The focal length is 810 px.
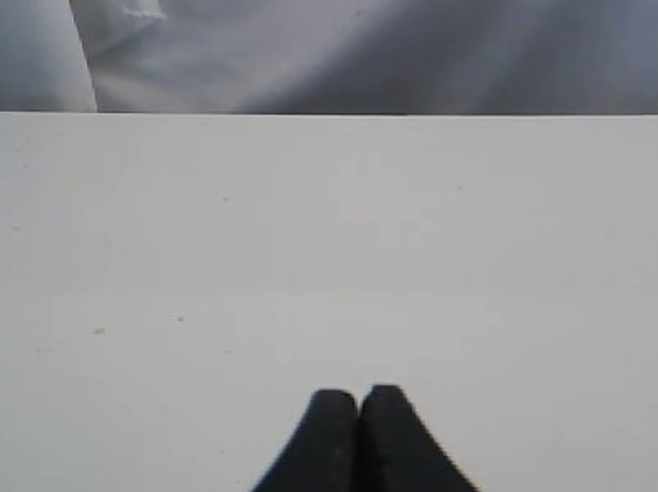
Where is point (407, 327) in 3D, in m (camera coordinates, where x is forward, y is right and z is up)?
(0.428, 0.042, -0.043)

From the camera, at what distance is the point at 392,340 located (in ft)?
1.37

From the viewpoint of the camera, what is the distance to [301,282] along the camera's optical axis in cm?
46.5

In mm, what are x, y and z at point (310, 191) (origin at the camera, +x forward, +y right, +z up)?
(561, -12, 38)

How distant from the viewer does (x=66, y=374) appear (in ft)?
1.32

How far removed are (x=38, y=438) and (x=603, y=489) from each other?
247 millimetres

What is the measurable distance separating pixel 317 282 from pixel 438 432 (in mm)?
132

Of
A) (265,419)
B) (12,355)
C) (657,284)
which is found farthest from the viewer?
(657,284)

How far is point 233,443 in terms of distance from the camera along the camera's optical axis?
36.0 centimetres

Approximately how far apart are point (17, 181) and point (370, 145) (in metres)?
0.26

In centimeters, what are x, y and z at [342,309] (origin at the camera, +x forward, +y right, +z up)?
(44.3, 0.7, -3.5)

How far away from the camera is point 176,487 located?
0.34m

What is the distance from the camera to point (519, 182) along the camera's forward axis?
0.56 metres

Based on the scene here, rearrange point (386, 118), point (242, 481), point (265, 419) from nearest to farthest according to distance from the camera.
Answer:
point (242, 481) < point (265, 419) < point (386, 118)

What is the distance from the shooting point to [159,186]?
56.9cm

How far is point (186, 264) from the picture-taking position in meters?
0.48

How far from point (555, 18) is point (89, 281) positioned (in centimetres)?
60.0

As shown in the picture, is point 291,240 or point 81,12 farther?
point 81,12

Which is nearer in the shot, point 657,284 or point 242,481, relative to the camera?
point 242,481

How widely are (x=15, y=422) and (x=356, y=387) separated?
0.16m

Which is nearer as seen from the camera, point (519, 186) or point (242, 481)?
point (242, 481)

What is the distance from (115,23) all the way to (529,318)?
60.2cm

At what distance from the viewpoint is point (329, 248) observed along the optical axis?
49.7 cm
